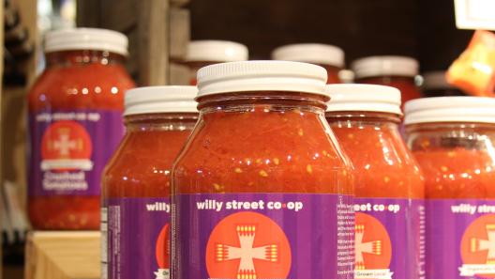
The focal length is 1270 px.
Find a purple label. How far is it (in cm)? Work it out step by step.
Pixel: (262, 265)
Opposite edges: (172, 265), (352, 263)
Apparent size = √((352 − 172)² + (265 − 263)²) = 180 px
Physical size ≈ 9.5 cm
Depth = focal length × physical size / apparent size = 1270 × 9.5 / 180 = 67.0 cm
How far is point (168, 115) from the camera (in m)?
0.780
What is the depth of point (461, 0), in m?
0.969
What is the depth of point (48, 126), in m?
0.984
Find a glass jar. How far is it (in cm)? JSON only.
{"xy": [261, 236], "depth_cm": 66.6}
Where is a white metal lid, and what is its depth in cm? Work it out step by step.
Pixel: (262, 77)
Opposite edges: (198, 78), (326, 77)
Apparent size = √((326 − 198)² + (78 − 77)²) = 128 px
Physical size ≈ 7.0 cm
Depth = focal length × physical size / apparent size = 1270 × 7.0 / 128 = 69.5 cm
